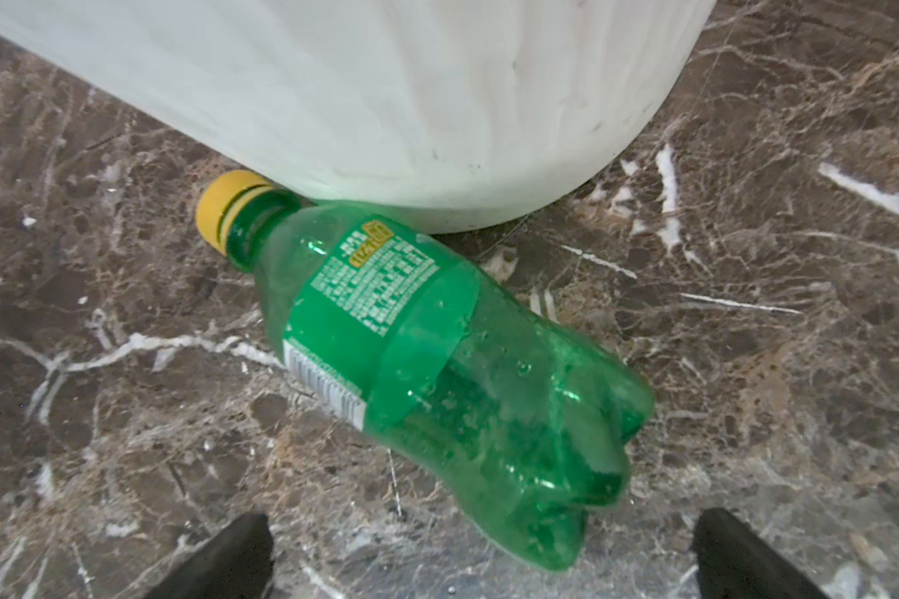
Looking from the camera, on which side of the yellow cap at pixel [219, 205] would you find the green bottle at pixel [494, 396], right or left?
right
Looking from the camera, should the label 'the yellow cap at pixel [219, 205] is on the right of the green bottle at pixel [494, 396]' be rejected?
yes
